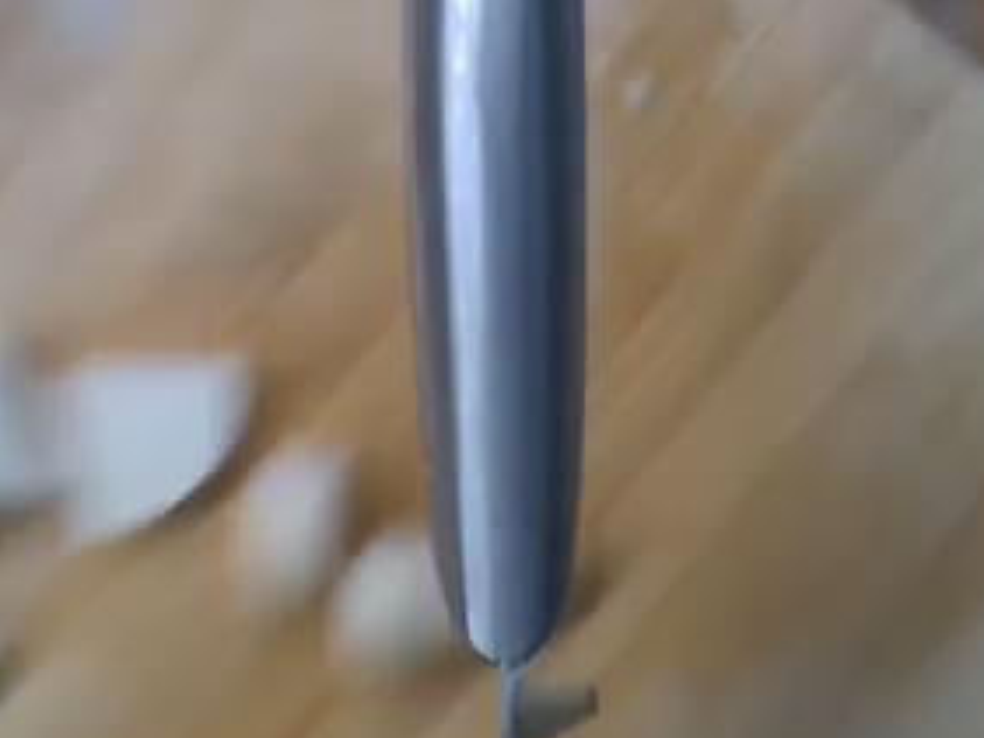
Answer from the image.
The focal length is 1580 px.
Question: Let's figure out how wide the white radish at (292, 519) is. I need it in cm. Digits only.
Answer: 2.3

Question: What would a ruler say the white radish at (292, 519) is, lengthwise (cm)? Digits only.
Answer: 3.6

